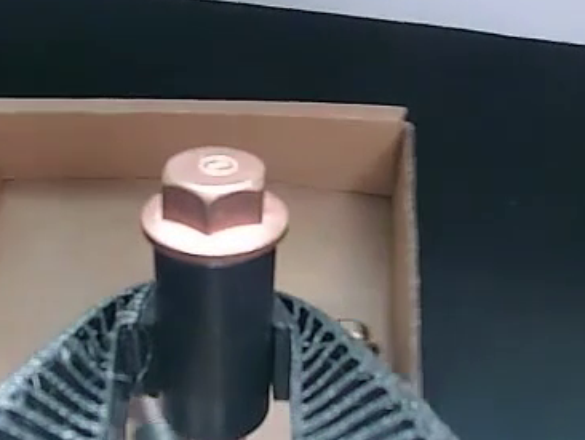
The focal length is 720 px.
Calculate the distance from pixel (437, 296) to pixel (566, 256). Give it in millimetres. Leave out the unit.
48
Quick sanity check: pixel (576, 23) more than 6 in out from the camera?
Yes.
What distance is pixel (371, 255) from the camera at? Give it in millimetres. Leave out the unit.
265
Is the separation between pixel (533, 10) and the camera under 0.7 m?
Yes.
